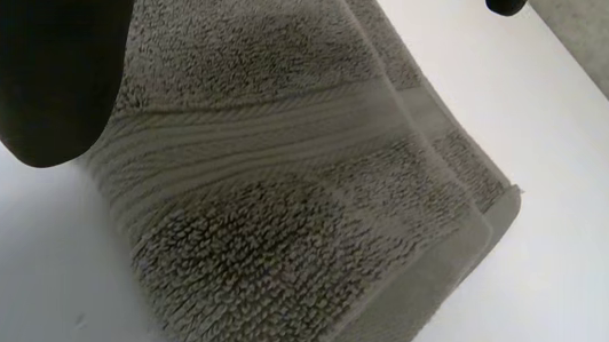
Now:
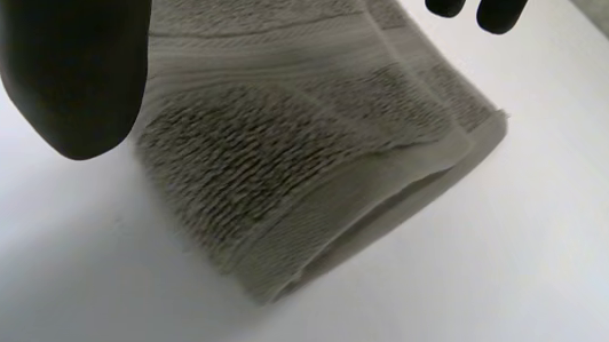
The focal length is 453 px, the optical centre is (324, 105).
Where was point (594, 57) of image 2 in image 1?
[595, 118]
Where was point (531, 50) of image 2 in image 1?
[538, 111]
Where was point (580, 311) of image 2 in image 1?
out of view
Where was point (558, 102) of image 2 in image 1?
[564, 170]
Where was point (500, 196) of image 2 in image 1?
[513, 284]
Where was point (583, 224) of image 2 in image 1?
[593, 314]
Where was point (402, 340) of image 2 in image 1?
out of view
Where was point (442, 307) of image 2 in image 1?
out of view
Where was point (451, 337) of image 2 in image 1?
out of view
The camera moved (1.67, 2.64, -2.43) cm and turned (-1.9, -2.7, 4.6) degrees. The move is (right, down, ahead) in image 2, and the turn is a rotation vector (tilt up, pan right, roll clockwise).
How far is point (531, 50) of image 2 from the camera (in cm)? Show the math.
Match in image 1: (538, 111)
Lens distortion: small
With the camera's turn undone = (538, 111) rotated by (1.9, 2.7, -4.6) degrees = (564, 77)
Disparity in x = 564 - 531 = 33 px
Pixels from centre = 564 - 324 = 240 px
Depth = (focal length * move right - pixels from centre * move ahead) / disparity = (453 * 1.67 - 240 * (-2.43)) / 33 = (756.51 - (-583.2)) / 33 = 1339.71 / 33 = 40.6 cm
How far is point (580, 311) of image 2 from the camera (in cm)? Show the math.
Match in image 1: out of view, so can't triangulate
Estimated depth ~ 24.3 cm
